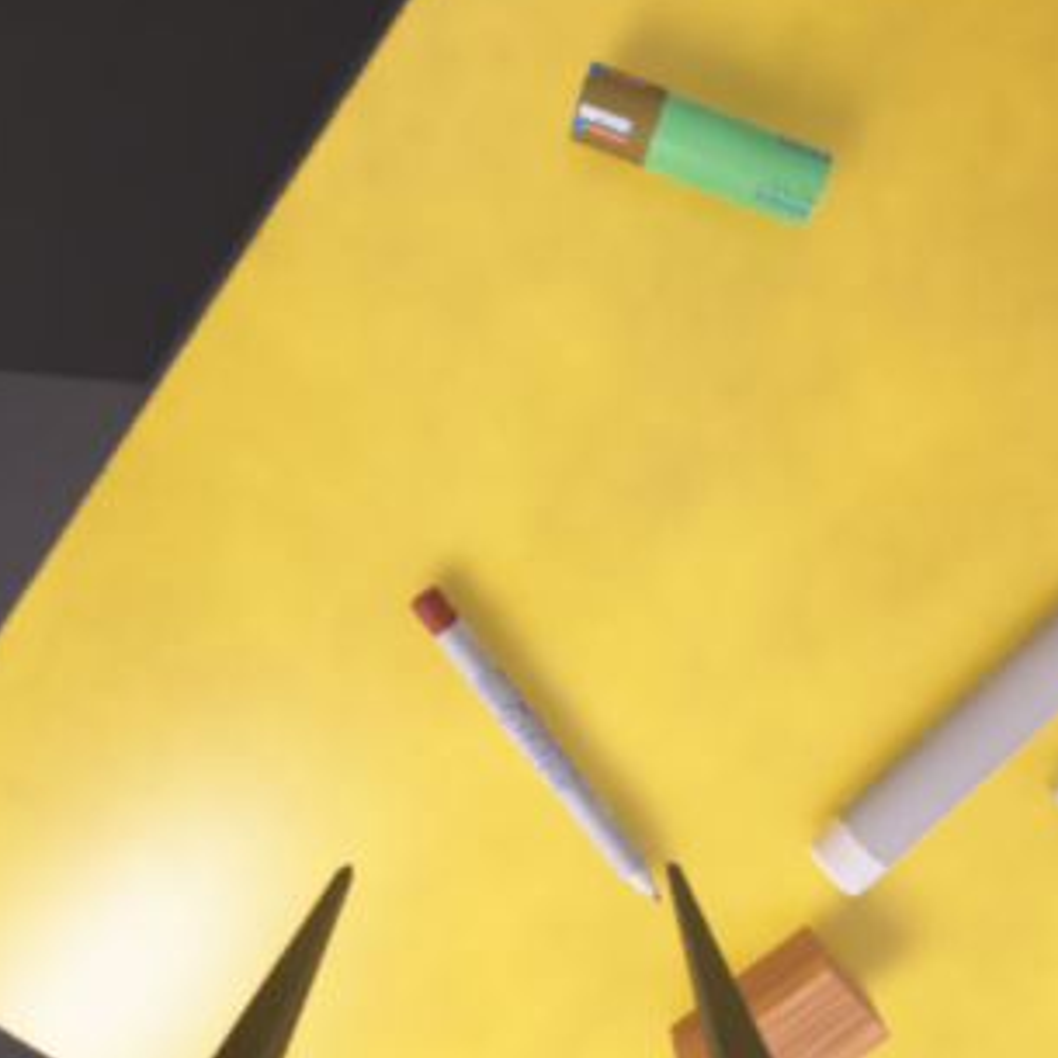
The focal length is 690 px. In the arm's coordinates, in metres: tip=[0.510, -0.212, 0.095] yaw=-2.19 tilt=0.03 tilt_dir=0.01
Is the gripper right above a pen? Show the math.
Pen: pixel (532, 737)
Where the gripper would land: (522, 768)
Gap right in the picture ~ 0.004 m
Gap up in the picture ~ 0.015 m
Picture right, in the arm's axes = (cos(yaw), sin(yaw)) = (cos(-2.19), sin(-2.19)) = (-0.580, -0.814)
Picture up, in the arm's axes = (-sin(yaw), cos(yaw)) = (0.814, -0.580)
Move = gap right * picture right + gap up * picture up = 0.004 * (-0.580, -0.814) + 0.015 * (0.814, -0.580) = (0.010, -0.012) m
Goal = tip + move = (0.510, -0.212) + (0.010, -0.012) = (0.520, -0.224) m
Distance to move = sqrt(0.010**2 + (-0.012)**2) = 0.016 m
Lined up (within 0.02 m)? 0.016 < 0.02, so yes
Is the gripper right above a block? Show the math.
Block: pixel (792, 1018)
Where the gripper would land: (522, 768)
Gap right in the picture ~ 0.083 m
Gap up in the picture ~ -0.071 m
Picture right, in the arm's axes = (cos(yaw), sin(yaw)) = (cos(-2.19), sin(-2.19)) = (-0.580, -0.814)
Picture up, in the arm's axes = (-sin(yaw), cos(yaw)) = (0.814, -0.580)
Move = gap right * picture right + gap up * picture up = 0.083 * (-0.580, -0.814) + (-0.071) * (0.814, -0.580) = (-0.106, -0.026) m
Goal = tip + move = (0.510, -0.212) + (-0.106, -0.026) = (0.404, -0.238) m
Distance to move = sqrt((-0.106)**2 + (-0.026)**2) = 0.109 m
Lined up (within 0.02 m)? 0.109 >= 0.02, so no
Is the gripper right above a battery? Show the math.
Battery: pixel (698, 143)
Where the gripper would land: (522, 768)
Gap right in the picture ~ 0.046 m
Gap up in the picture ~ 0.175 m
Picture right, in the arm's axes = (cos(yaw), sin(yaw)) = (cos(-2.19), sin(-2.19)) = (-0.580, -0.814)
Picture up, in the arm's axes = (-sin(yaw), cos(yaw)) = (0.814, -0.580)
Move = gap right * picture right + gap up * picture up = 0.046 * (-0.580, -0.814) + 0.175 * (0.814, -0.580) = (0.116, -0.139) m
Goal = tip + move = (0.510, -0.212) + (0.116, -0.139) = (0.626, -0.351) m
Distance to move = sqrt(0.116**2 + (-0.139)**2) = 0.181 m
Lined up (within 0.02 m)? 0.181 >= 0.02, so no
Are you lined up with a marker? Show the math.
Marker: pixel (990, 723)
Where the gripper would land: (522, 768)
Gap right in the picture ~ 0.134 m
Gap up in the picture ~ 0.023 m
Picture right, in the arm's axes = (cos(yaw), sin(yaw)) = (cos(-2.19), sin(-2.19)) = (-0.580, -0.814)
Picture up, in the arm's axes = (-sin(yaw), cos(yaw)) = (0.814, -0.580)
Move = gap right * picture right + gap up * picture up = 0.134 * (-0.580, -0.814) + 0.023 * (0.814, -0.580) = (-0.059, -0.122) m
Goal = tip + move = (0.510, -0.212) + (-0.059, -0.122) = (0.451, -0.334) m
Distance to move = sqrt((-0.059)**2 + (-0.122)**2) = 0.136 m
Lined up (within 0.02 m)? 0.136 >= 0.02, so no
